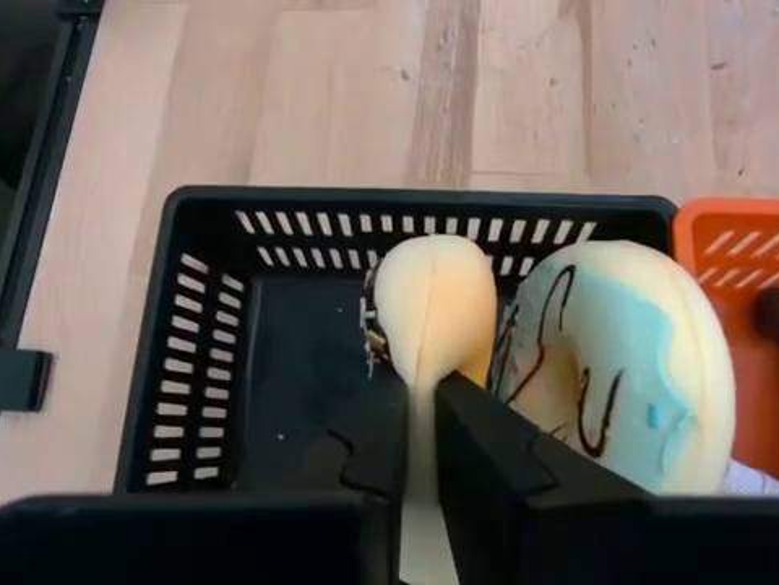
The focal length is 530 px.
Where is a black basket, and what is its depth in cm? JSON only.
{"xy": [250, 371], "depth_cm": 20.4}
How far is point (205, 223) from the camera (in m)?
0.175
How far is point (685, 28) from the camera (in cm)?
21.4
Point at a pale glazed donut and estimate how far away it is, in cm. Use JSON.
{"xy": [614, 359], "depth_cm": 11.7}
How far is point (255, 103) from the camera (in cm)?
23.2
